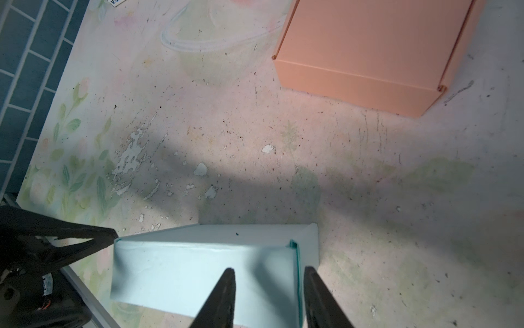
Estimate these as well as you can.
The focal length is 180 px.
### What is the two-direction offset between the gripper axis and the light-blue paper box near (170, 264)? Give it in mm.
left: 65 mm, down: 23 mm

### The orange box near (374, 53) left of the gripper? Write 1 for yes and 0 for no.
0

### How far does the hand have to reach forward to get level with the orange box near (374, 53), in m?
0.122 m

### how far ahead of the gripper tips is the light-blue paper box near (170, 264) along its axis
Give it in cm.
2.6 cm

